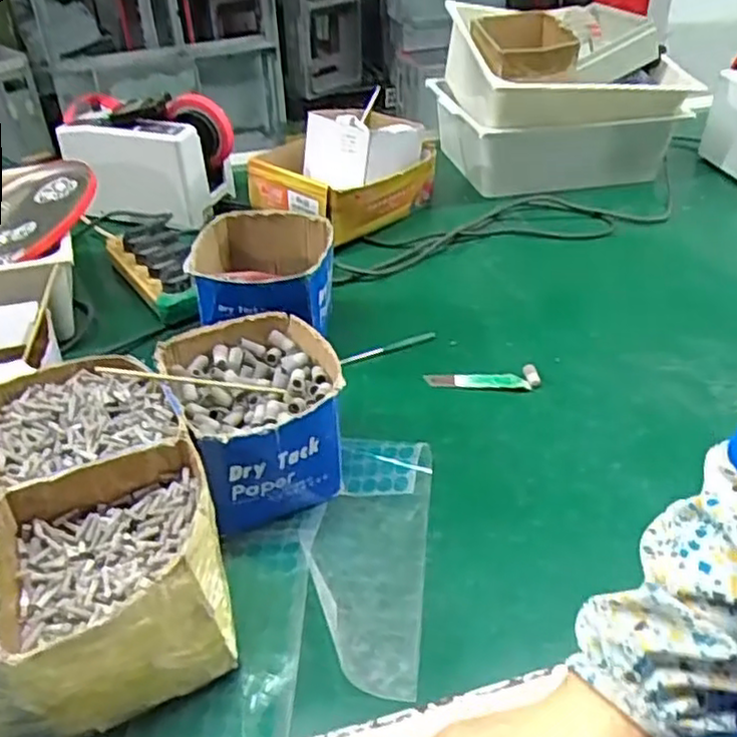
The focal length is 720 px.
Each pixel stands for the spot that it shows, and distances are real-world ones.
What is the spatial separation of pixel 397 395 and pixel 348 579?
0.741ft

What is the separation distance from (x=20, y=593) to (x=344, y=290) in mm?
519

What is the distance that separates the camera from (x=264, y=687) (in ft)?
1.632

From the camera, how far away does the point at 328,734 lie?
0.469 meters

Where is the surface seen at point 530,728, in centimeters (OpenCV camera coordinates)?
(6.9, 15.3, 30.8)

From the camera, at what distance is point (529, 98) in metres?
0.987

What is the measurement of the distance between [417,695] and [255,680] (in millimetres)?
113

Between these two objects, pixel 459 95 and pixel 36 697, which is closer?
pixel 36 697

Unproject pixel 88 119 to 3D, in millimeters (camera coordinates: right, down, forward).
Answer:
(-379, -337, 978)

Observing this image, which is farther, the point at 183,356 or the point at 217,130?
the point at 217,130

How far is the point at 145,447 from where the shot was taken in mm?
523

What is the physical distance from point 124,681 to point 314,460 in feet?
0.706

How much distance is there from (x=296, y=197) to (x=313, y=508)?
0.465 meters

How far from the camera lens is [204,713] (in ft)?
1.599

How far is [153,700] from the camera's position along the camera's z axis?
1.570ft

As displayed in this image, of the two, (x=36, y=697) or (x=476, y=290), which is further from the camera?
(x=476, y=290)

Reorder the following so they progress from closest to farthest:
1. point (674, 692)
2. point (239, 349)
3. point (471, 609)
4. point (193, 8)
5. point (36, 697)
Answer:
point (674, 692) → point (36, 697) → point (471, 609) → point (239, 349) → point (193, 8)

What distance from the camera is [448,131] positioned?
1.191m

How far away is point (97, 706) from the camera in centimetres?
45.4

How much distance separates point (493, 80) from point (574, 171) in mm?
208

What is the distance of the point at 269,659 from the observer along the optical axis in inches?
20.22

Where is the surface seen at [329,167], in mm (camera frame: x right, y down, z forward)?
(-55, -281, 1012)

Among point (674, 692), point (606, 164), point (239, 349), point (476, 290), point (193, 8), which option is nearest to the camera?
point (674, 692)
